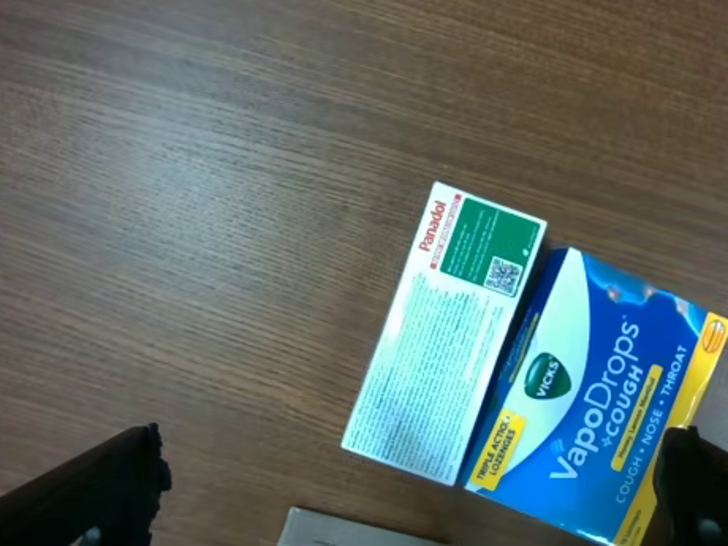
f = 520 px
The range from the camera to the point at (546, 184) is 23.9 centimeters.
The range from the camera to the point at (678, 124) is 23.7 centimeters.
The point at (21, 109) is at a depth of 25.0 centimeters.
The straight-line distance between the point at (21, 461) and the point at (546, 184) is 27.3 centimeters.
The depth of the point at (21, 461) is 24.5 centimeters.
